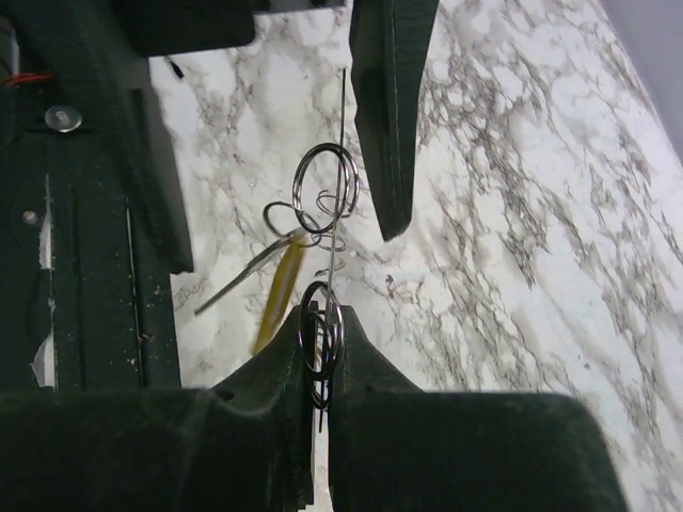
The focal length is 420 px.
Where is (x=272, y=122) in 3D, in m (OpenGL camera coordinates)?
(-0.078, 0.149, -0.454)

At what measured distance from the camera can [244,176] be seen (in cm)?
42.6

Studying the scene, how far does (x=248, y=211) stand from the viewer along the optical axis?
41.5 centimetres

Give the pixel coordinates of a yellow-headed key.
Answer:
(280, 293)

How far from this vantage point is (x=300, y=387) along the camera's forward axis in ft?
0.306

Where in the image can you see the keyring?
[336,181]

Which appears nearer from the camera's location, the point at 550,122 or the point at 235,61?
the point at 235,61

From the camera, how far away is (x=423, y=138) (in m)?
0.500

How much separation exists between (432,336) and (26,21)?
393 mm

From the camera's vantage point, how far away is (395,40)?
10.3cm

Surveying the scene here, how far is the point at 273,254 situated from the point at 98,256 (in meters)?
0.154

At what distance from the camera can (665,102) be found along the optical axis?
629 mm

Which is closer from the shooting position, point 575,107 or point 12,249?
point 12,249

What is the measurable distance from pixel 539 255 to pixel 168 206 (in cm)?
46.8

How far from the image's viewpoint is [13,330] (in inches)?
13.02

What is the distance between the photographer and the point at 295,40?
49.6cm

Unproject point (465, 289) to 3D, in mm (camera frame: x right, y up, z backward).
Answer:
(130, -33, -450)

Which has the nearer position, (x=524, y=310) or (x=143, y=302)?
(x=143, y=302)

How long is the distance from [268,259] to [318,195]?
0.089 meters
